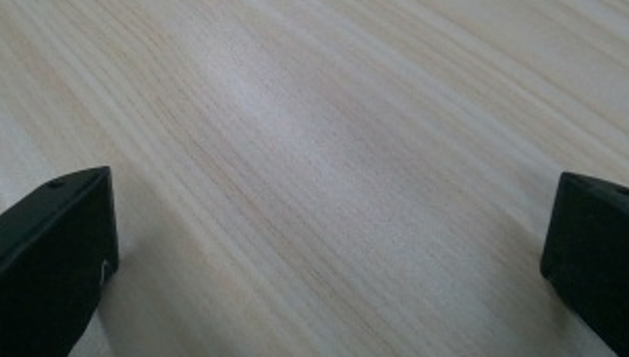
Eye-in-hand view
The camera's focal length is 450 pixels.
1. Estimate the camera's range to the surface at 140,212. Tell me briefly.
The depth of the surface at 140,212 is 10.2 cm.
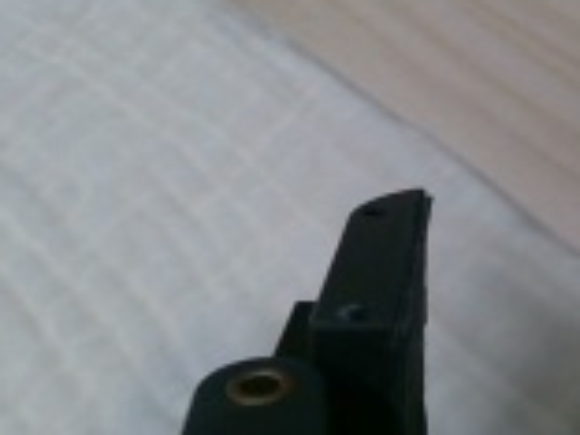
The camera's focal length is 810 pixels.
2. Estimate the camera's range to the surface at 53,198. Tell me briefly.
The depth of the surface at 53,198 is 17.9 cm.
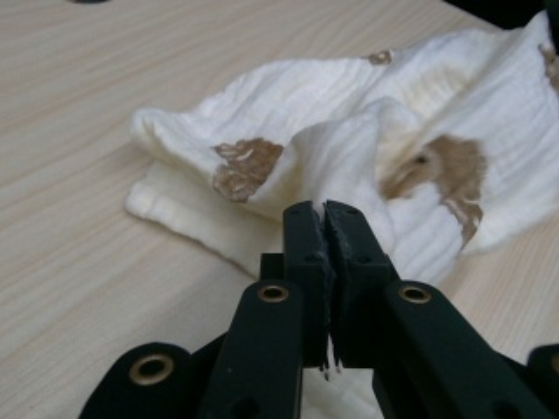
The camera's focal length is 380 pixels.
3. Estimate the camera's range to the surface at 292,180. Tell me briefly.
The depth of the surface at 292,180 is 16.1 cm.
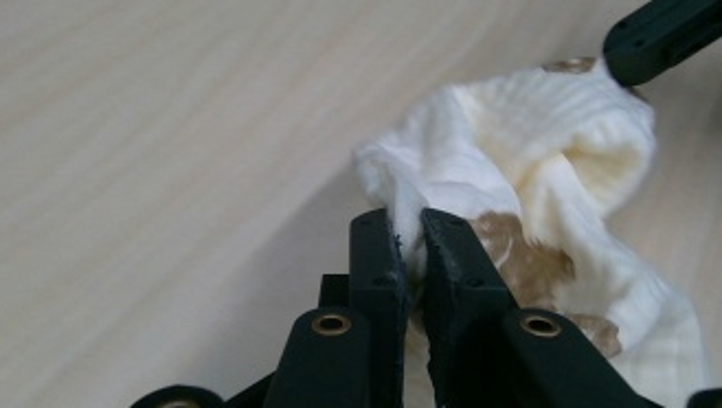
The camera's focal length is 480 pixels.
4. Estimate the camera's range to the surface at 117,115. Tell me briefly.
The depth of the surface at 117,115 is 23.2 cm.
